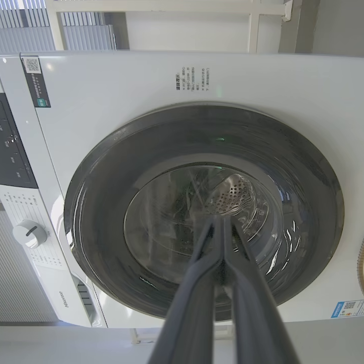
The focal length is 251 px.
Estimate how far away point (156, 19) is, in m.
1.014
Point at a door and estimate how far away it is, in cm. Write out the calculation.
Pixel: (104, 176)
Opposite edges: (65, 224), (341, 191)
Span in the image = √((341 − 65)² + (224 − 191)²) = 278 px
True span ≈ 42.5 cm
Distance from the camera = focal length × true span / span in the image = 251 × 42.5 / 278 = 38.4 cm
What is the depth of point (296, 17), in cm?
94.3
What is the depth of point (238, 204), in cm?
48.7
